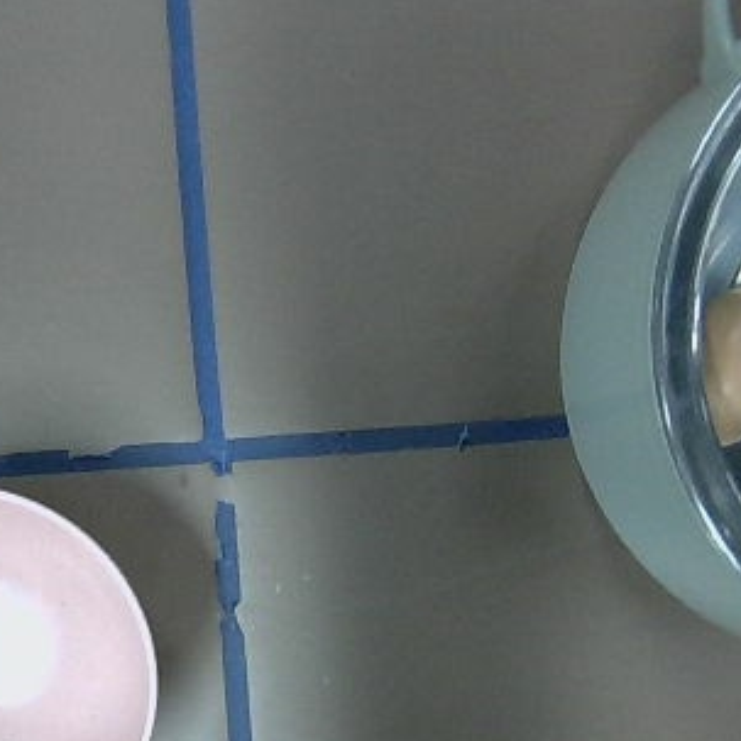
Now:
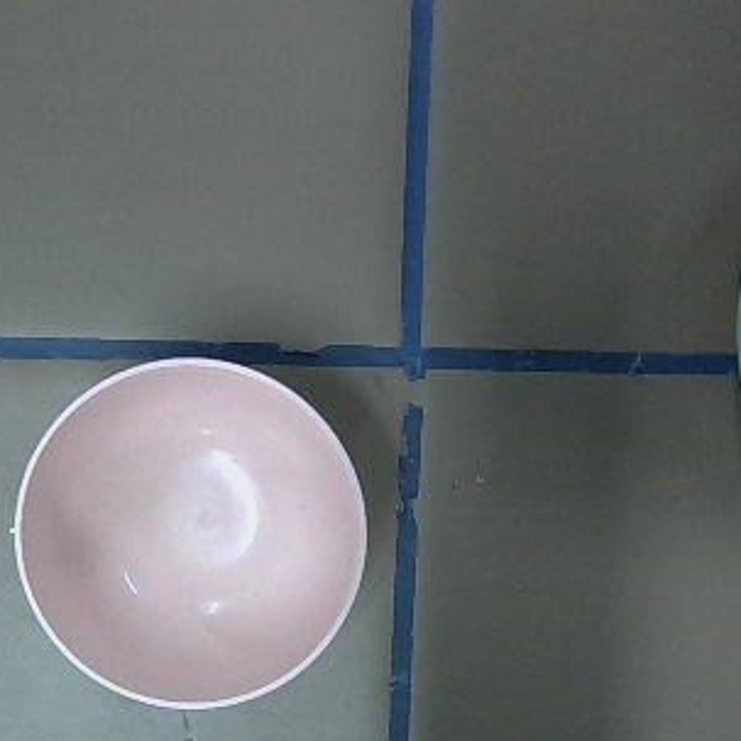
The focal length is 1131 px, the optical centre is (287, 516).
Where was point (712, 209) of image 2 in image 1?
[528, 256]
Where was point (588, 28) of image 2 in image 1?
[368, 71]
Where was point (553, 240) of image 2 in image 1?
[357, 307]
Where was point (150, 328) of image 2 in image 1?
out of view
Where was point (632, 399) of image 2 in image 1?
[463, 473]
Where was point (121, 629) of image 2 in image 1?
out of view
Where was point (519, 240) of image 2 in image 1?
[319, 311]
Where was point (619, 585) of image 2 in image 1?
[473, 679]
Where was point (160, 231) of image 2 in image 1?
out of view
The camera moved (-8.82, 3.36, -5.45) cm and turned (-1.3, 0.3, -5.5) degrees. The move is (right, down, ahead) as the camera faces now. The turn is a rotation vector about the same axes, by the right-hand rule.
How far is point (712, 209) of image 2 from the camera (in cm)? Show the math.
In image 1: (528, 256)
Lens distortion: small
With the camera's turn undone = (528, 256) rotated by (1.3, -0.3, 5.5) degrees = (548, 253)
Parallax in x = 548 - 712 = -164 px
Pixels from centre = 548 - 287 = 261 px
Depth = (focal length · move right - pixels from centre · move ahead) / parallax = (1131 · (-8.82) - 261 · (-5.45)) / (-164) = (-9975.42 - (-1422.45)) / (-164) = -8552.97 / (-164) = 52.2 cm
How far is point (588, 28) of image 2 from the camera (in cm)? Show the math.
In image 1: (368, 71)
Lens distortion: small
With the camera's turn undone = (368, 71) rotated by (1.3, -0.3, 5.5) degrees = (407, 51)
Parallax in x = 407 - 588 = -181 px
Pixels from centre = 407 - 287 = 120 px
Depth = (focal length · move right - pixels from centre · move ahead) / parallax = (1131 · (-8.82) - 120 · (-5.45)) / (-181) = (-9975.42 - (-654)) / (-181) = -9321.42 / (-181) = 51.5 cm
